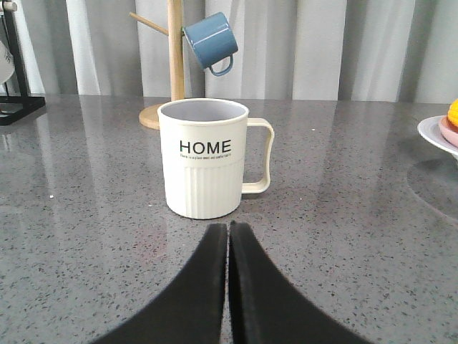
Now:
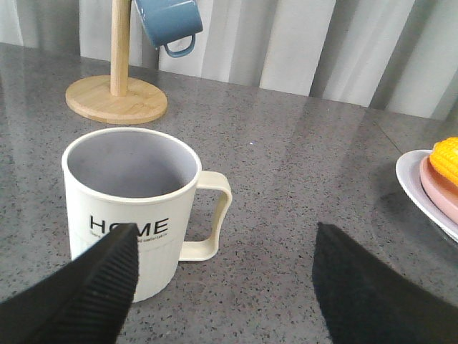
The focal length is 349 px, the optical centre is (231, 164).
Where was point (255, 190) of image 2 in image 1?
[296, 158]
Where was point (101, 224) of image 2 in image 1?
[187, 146]
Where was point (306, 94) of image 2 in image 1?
[335, 99]
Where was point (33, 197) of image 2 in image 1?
[129, 172]
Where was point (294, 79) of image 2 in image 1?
[321, 87]
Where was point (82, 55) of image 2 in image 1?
[145, 95]
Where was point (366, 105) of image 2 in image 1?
[393, 101]
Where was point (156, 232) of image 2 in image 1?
[223, 151]
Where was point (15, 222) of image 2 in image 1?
[121, 185]
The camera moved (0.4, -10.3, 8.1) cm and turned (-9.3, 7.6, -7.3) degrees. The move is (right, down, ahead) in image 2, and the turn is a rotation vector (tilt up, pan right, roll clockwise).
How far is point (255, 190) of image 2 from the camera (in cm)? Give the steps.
Same point in image 1: (296, 158)
Lens distortion: small
Without the rotation = (296, 158) rotated by (9.3, -7.6, 7.3) degrees = (253, 107)
Disparity in y = 107 - 190 = -83 px
Pixels from centre = 107 - 164 = -57 px
Depth = (focal length · move down - pixels from centre · move ahead) / disparity = (349 · (-10.3) - (-57) · 8.1) / (-83) = (-3594.7 - (-461.7)) / (-83) = -3133 / (-83) = 37.7 cm
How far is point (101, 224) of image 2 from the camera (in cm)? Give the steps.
Same point in image 1: (187, 146)
Lens distortion: small
Without the rotation = (187, 146) rotated by (9.3, -7.6, 7.3) degrees = (144, 78)
Disparity in y = 78 - 224 = -146 px
Pixels from centre = 78 - 164 = -86 px
Depth = (focal length · move down - pixels from centre · move ahead) / disparity = (349 · (-10.3) - (-86) · 8.1) / (-146) = (-3594.7 - (-696.6)) / (-146) = -2898.1 / (-146) = 19.8 cm
